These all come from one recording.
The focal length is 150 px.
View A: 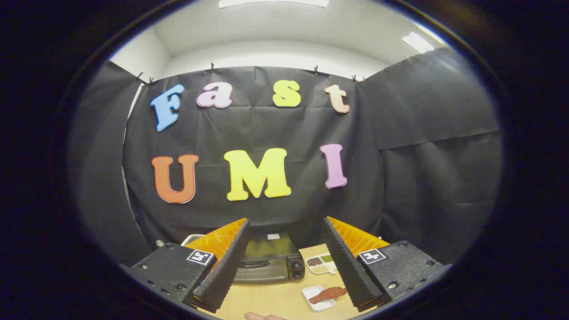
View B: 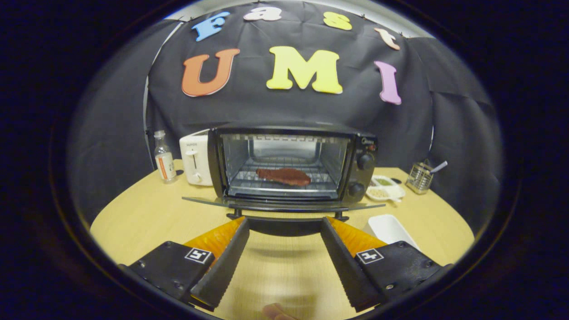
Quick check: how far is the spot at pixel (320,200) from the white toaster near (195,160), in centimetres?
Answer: 33.6 centimetres.
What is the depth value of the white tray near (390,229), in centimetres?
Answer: 19.3 centimetres.
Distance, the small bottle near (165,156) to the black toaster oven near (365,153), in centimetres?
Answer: 54.7 centimetres.
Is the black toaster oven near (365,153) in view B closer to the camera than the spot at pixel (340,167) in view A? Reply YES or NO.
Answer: YES.
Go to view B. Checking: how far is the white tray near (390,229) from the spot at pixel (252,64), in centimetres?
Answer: 80.3 centimetres.
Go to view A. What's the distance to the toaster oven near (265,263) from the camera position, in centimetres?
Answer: 32.2 centimetres.
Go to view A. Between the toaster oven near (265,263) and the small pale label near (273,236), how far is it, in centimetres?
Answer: 19.7 centimetres.
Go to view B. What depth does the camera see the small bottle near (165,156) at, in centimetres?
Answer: 35.1 centimetres.
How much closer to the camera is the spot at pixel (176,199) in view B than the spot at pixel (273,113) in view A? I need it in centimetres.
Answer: 50.4 centimetres.
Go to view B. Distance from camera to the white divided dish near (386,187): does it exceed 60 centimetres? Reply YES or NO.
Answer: NO.
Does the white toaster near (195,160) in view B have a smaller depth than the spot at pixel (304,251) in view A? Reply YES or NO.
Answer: YES.
